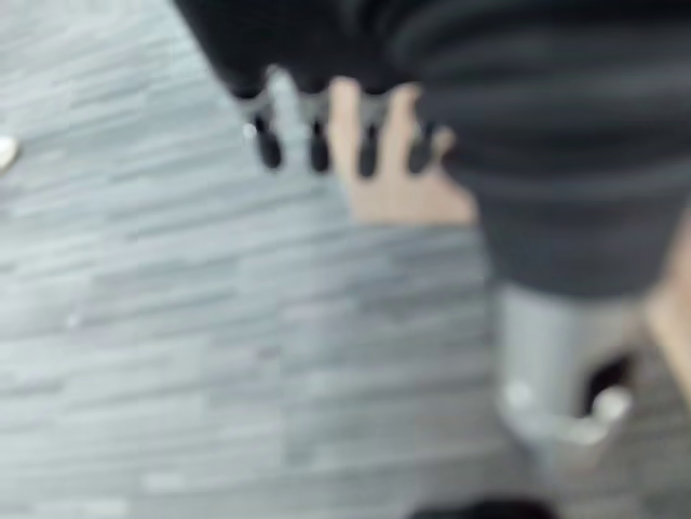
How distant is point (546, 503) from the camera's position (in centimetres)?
41.2

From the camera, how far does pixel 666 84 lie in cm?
7.4

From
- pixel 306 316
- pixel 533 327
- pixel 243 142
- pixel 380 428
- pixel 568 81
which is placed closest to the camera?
pixel 568 81

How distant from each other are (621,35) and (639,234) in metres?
0.07

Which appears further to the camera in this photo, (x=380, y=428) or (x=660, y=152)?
(x=380, y=428)

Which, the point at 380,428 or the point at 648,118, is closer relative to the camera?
the point at 648,118

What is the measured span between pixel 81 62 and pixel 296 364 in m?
1.32

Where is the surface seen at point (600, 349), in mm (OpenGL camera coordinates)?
(115, -33, -158)

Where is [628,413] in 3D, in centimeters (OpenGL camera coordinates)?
(35.4, -17.3, -43.6)

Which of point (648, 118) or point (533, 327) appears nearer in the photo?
point (648, 118)

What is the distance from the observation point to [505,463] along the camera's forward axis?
17.25 inches

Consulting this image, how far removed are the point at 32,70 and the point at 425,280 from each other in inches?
61.17

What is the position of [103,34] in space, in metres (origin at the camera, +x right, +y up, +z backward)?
(-0.889, 0.871, -1.185)

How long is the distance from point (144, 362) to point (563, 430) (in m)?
0.62

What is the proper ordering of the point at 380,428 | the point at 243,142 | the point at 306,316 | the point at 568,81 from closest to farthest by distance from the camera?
the point at 568,81 → the point at 380,428 → the point at 306,316 → the point at 243,142

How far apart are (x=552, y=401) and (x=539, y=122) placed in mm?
161

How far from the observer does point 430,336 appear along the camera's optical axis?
0.53 metres

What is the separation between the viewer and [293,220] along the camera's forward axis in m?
0.68

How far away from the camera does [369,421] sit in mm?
489

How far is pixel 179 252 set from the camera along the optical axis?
690mm

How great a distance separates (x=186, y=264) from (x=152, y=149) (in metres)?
0.39

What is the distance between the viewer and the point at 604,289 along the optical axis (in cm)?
13.0

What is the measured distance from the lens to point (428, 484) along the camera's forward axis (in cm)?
44.4
